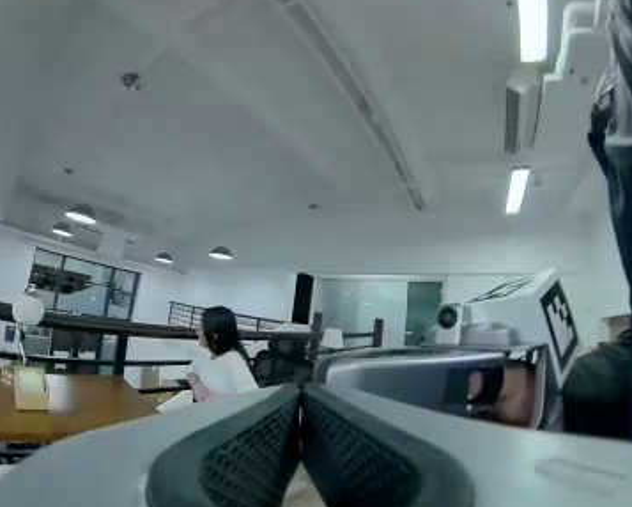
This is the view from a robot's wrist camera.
How far from the camera would you say the spot at pixel 92,382 is?
[1] 1.59 m
[2] 1.01 m
2
Identify the one closer to the camera: the spot at pixel 439,210 or the spot at pixel 92,346.
[1] the spot at pixel 439,210
[2] the spot at pixel 92,346
1
If I drew a straight line from the spot at pixel 439,210 to the spot at pixel 92,382, how long would it be?
[1] 5.60 m
[2] 3.04 m
1
Between the spot at pixel 92,346 and the spot at pixel 551,259, how far is it?
[1] 19.96 m
[2] 12.01 m
2
